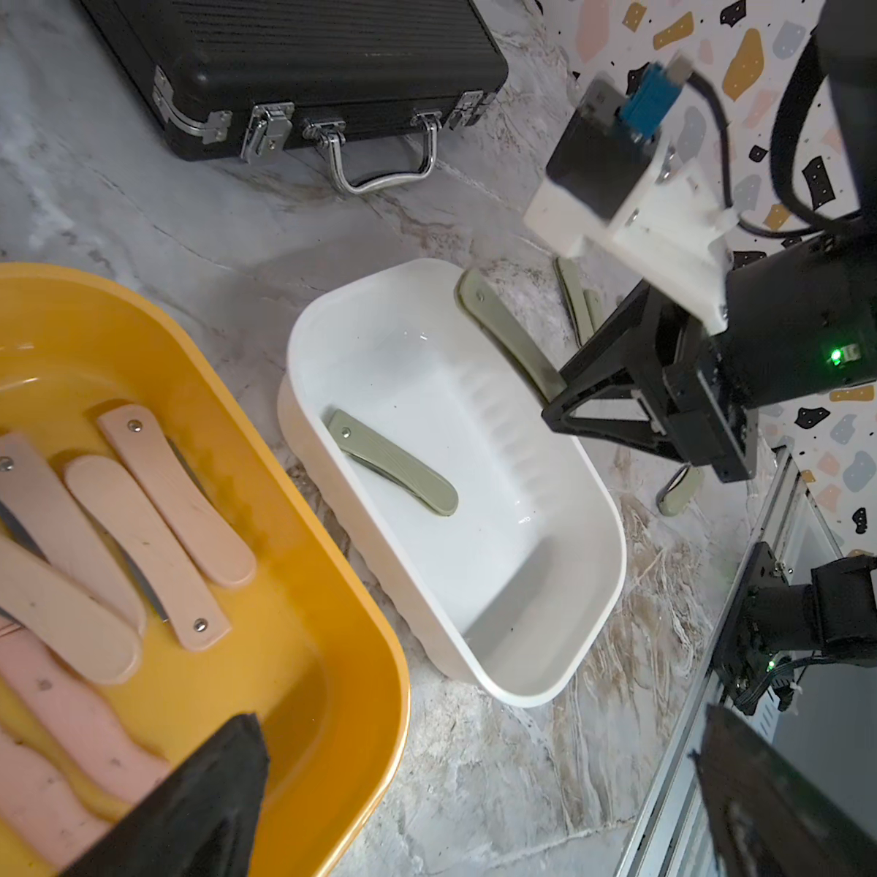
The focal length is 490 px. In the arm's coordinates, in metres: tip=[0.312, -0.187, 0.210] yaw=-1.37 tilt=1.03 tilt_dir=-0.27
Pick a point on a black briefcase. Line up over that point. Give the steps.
Black briefcase: at (259, 77)
Where the gripper would land: (246, 702)
Gap right in the image ≈ -0.058 m, after correcting for the viewing angle (in raw pixels, the point is right of the landing spot)
Gap up in the image ≈ 0.296 m
Image right, in the arm's axes = (cos(yaw), sin(yaw)) = (cos(-1.37), sin(-1.37)) = (0.199, -0.980)
Image up, in the arm's axes = (-sin(yaw), cos(yaw)) = (0.980, 0.199)
Move = gap right × image right + gap up × image up = -0.058 × (0.199, -0.980) + 0.296 × (0.980, 0.199) = (0.279, 0.116) m
New position = tip + move = (0.312, -0.187) + (0.279, 0.116) = (0.591, -0.071) m
Distance to move = √(0.279² + 0.116²) = 0.302 m
Lined up before moving (within 0.02 m)? 0.302 ≥ 0.02, so no
